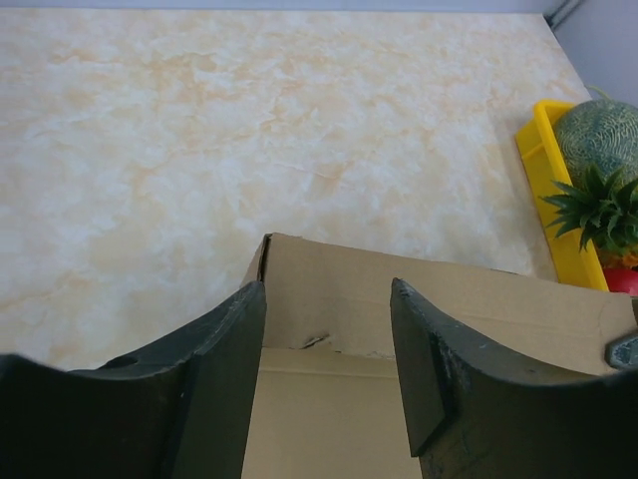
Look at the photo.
> Fingertip proximity: the yellow tray near <576, 266> or the cardboard near <326, 289>?
cardboard
